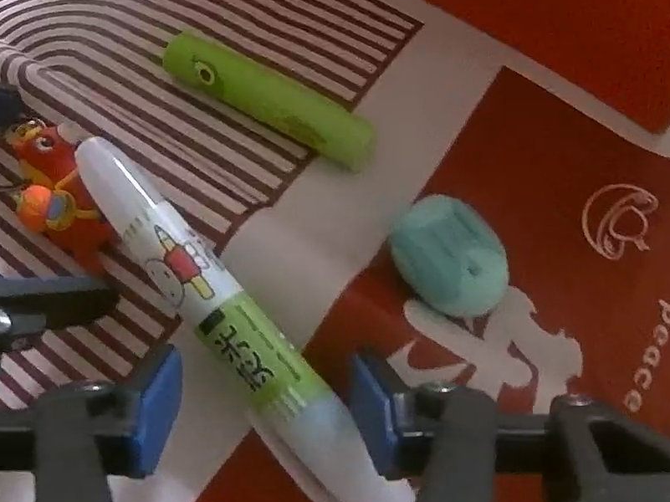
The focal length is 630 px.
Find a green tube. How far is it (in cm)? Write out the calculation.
Location: (234, 79)
Edge pixels: (258, 120), (282, 73)
Size in pixels = √((282 - 258)² + (120 - 73)²) = 53 px
Actual size ≈ 1.8 cm
Distance = focal length × actual size / size in pixels = 630 × 1.8 / 53 = 21.4 cm
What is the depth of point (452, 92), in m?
0.222
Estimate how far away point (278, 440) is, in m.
0.159
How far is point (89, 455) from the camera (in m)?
0.074
